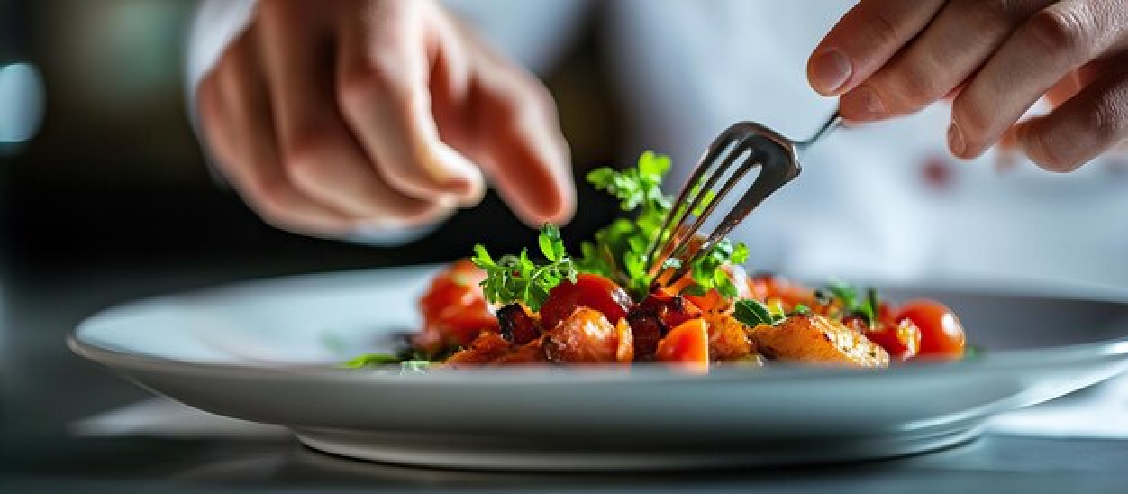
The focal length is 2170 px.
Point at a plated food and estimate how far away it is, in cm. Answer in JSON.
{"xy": [656, 305], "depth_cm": 60.3}
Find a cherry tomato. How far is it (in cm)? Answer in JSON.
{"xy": [588, 298], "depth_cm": 60.3}
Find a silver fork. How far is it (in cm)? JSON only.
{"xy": [705, 184], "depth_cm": 64.6}
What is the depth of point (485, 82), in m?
0.89
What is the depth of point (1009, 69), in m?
0.60
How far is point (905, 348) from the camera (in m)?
0.64
